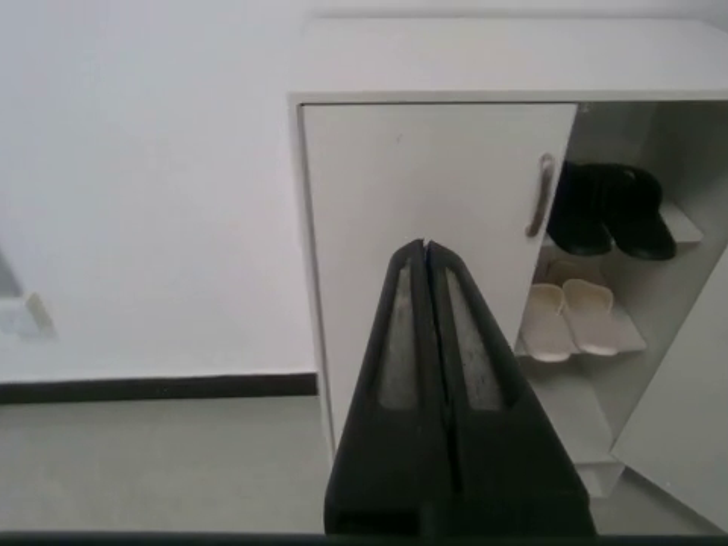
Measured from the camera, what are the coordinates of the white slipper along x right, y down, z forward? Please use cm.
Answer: 35.2, 5.4, 86.0
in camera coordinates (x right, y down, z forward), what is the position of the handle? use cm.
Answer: 16.4, -5.0, 54.9
